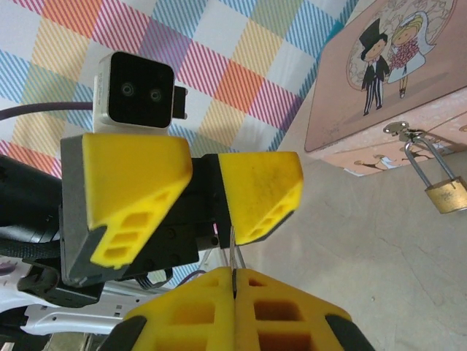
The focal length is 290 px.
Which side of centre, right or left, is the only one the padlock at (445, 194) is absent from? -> left
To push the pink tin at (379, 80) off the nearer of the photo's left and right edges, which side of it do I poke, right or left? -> left
